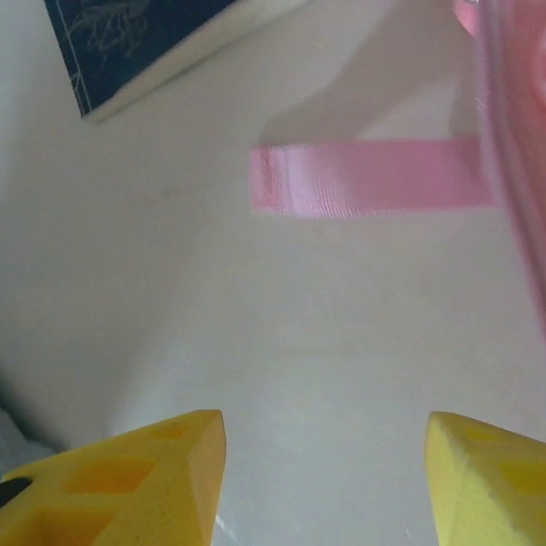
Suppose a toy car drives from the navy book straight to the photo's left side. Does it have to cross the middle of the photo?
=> no
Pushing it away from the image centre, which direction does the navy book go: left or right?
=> left
